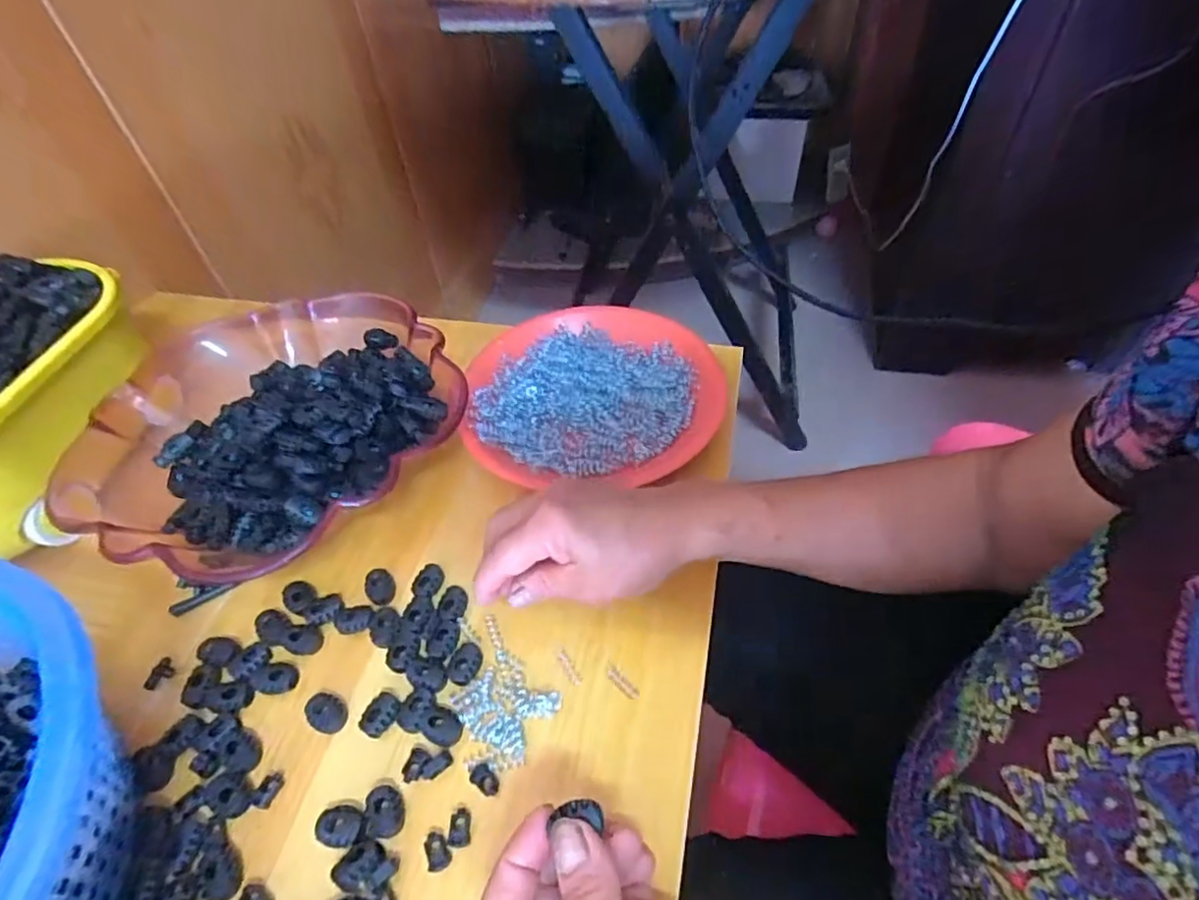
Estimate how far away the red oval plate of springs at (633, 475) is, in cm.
46.0
